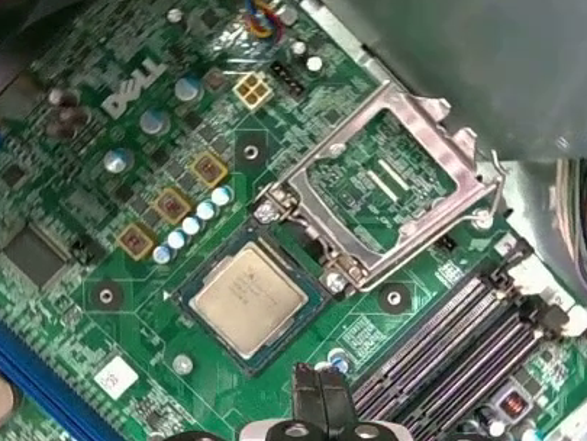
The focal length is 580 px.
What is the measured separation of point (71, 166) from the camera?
20.8 centimetres

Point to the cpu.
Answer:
[250,298]

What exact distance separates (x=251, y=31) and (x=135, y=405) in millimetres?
144

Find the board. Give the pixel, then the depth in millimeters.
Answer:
(125, 216), 210 millimeters

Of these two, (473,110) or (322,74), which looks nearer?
(473,110)

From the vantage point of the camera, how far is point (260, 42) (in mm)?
206

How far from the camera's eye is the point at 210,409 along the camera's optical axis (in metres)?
0.216

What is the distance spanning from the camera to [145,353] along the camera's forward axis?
214 mm

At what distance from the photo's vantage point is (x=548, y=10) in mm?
103

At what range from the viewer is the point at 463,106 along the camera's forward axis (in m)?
0.183

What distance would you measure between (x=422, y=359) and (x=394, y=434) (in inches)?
3.75

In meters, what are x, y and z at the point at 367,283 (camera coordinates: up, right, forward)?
(-0.023, 0.027, 0.212)

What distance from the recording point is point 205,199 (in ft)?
0.684

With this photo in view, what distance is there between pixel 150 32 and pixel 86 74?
2.8cm

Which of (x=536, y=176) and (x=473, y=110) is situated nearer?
(x=473, y=110)

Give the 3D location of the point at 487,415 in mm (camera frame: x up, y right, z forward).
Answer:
(-71, 71, 211)

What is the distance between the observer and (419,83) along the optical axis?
0.202m

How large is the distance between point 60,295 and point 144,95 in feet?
0.263
